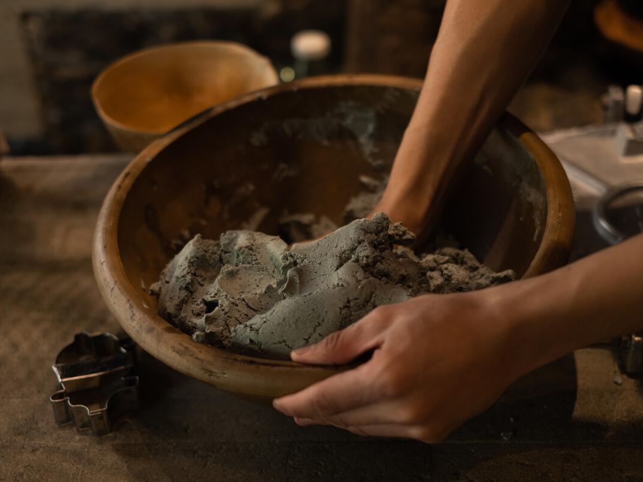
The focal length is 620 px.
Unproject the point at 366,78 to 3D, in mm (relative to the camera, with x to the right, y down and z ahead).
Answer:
(72, -262, 996)

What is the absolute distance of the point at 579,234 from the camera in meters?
1.10

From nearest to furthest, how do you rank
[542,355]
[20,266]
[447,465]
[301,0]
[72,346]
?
[542,355] → [447,465] → [72,346] → [20,266] → [301,0]

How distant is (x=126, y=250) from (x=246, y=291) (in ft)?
0.58

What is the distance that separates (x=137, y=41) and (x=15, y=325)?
5.42 feet

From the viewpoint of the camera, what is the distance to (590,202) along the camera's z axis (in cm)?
117

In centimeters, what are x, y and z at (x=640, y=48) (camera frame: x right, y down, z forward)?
(107, -65, 205)

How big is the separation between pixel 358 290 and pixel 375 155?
0.45 m

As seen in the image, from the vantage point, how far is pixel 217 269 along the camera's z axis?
80cm

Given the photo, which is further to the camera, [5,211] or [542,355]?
[5,211]

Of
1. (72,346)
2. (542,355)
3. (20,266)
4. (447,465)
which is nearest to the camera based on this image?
(542,355)

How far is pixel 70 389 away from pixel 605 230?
885mm

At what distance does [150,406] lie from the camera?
850 mm

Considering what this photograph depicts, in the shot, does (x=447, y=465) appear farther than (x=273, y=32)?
No

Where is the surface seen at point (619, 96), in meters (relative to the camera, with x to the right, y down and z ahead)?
(0.65, -0.31, 1.32)

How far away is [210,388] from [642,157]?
98cm

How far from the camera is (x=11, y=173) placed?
4.29ft

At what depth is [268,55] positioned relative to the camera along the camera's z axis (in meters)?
2.49

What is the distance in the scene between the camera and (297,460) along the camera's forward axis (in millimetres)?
776

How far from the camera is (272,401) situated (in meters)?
0.62

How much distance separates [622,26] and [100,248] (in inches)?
84.0

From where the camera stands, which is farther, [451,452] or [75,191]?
[75,191]

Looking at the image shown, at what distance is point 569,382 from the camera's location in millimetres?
856
